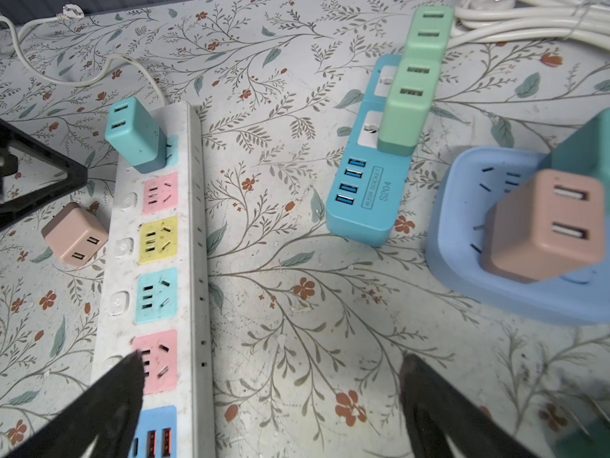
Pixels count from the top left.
Q1. In a nearest-first ordering of the plug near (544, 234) and the teal end socket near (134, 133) by distance from the camera, would placing the teal end socket first be correct or wrong?
A1. Wrong.

Q2. Suppose a robot labels objects in order along a horizontal pass, and the blue power strip near (365, 197) gets a later label than the white power strip near (173, 327). Did it start at the left or right?
A2. Left.

Q3. Sweeping the blue power strip near (365, 197) away from the plug means moving it which way in the image, right or left?
A3. Left.

Q4. If a tool must reach the white power strip near (173, 327) from the side not facing the plug, is that left or right, from the camera's view?
A4. Left.

